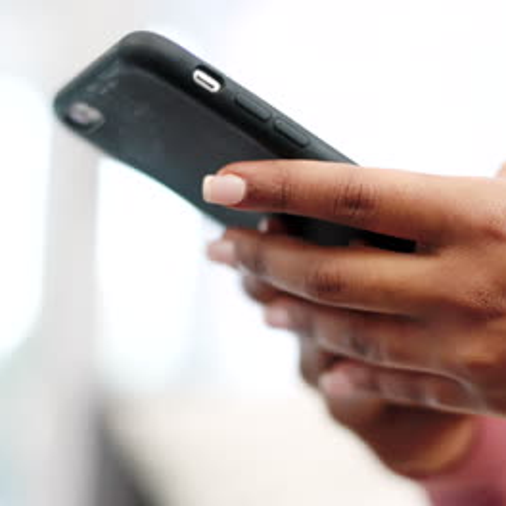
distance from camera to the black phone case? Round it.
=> 37 centimetres
